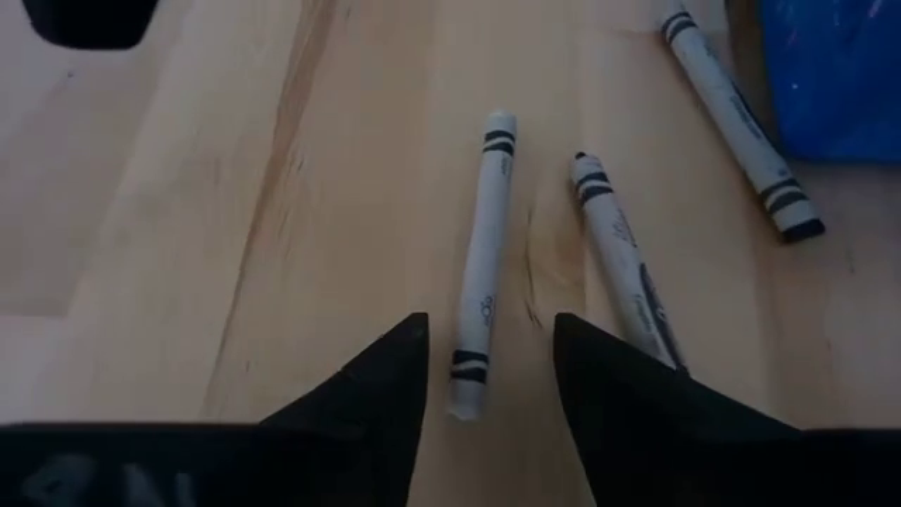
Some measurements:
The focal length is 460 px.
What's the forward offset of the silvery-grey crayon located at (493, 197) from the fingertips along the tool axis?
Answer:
~2.1 cm
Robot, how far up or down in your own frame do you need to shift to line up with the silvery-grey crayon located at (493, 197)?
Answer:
2.9 cm up
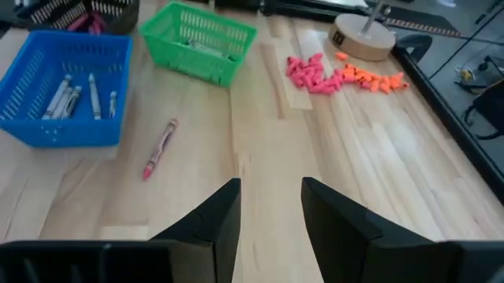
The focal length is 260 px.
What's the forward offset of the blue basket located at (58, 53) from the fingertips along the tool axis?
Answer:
~25.4 cm
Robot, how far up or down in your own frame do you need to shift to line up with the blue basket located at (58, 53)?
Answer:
4.8 cm up
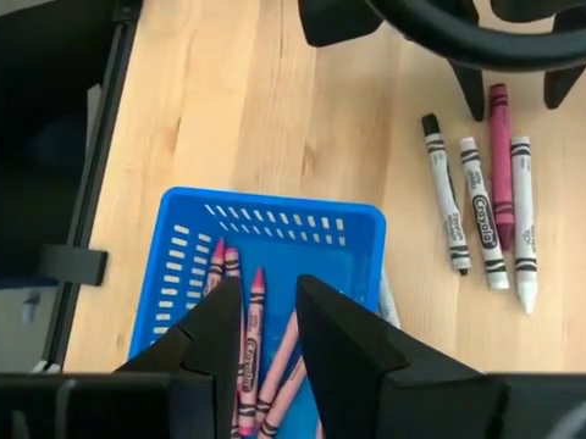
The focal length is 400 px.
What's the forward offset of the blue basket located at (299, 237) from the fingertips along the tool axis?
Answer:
~11.4 cm
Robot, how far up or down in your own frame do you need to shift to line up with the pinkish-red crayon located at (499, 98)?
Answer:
4.3 cm up
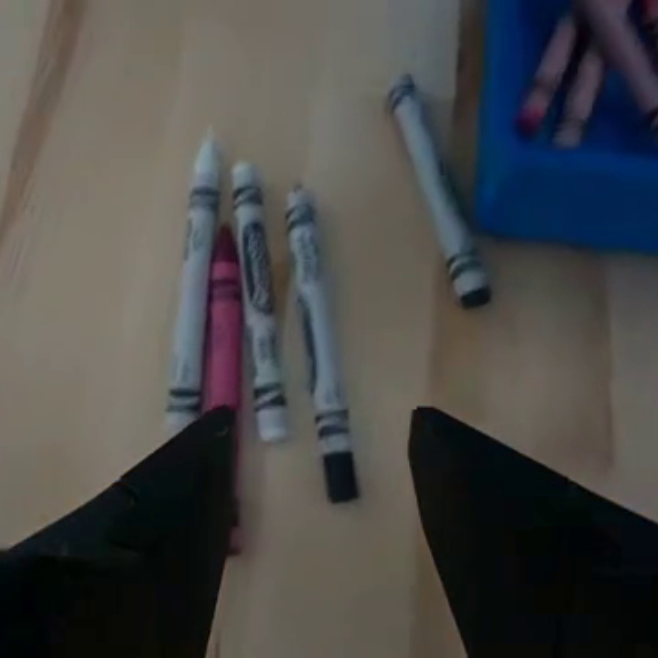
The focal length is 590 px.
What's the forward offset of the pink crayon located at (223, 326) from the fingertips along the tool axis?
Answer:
~5.8 cm
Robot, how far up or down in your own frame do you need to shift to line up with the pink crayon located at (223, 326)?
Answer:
0.2 cm up
